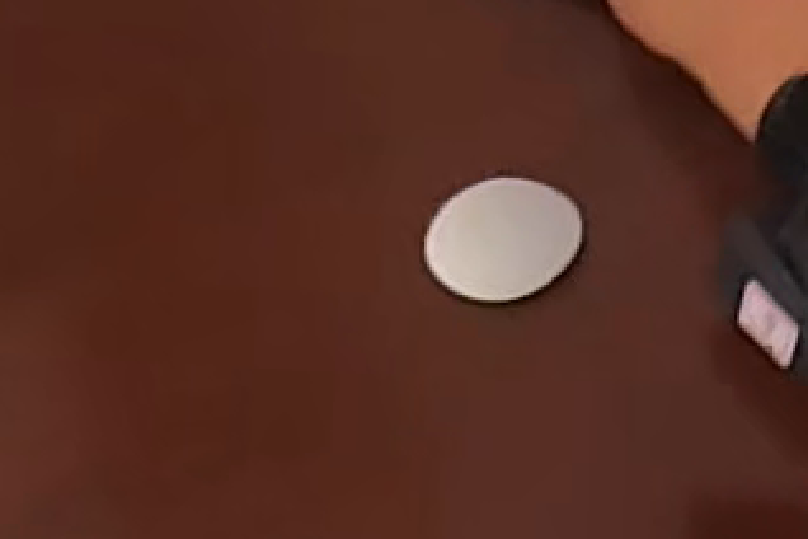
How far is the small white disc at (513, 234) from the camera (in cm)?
51.9
